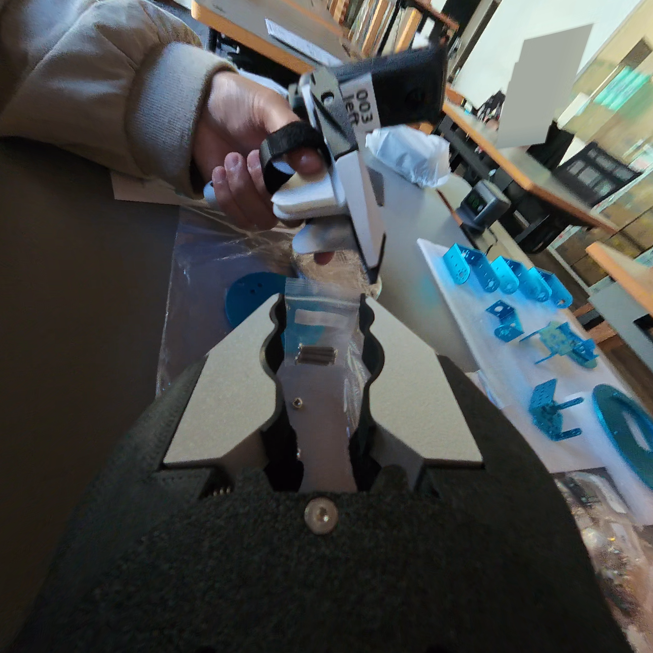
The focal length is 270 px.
1. When you look at this photo, can you tell me which of the two, point [483, 116] or point [41, 241], is positioned farther away from the camera that took it?
point [483, 116]
2. What depth does the camera see point [454, 260] at (cm)?
37.6 cm
3. What depth does the camera see point [382, 356] at (cm)?
9.3 cm
4. Please estimate how far point [41, 241] lies from point [382, 356]. In cm, please.
23.3 cm
5. Depth ordering question: point [592, 214] in front of point [586, 187] relative to the camera? (yes/no)
yes
6. What is the depth value of point [231, 291] (cm)?
21.2 cm
7. How distant is point [592, 214] from point [586, 187] (cm)?
58.1 cm
8. I need the actual distance from point [454, 260] to point [483, 116], not the on-screen one. In cm, please.
277.9 cm
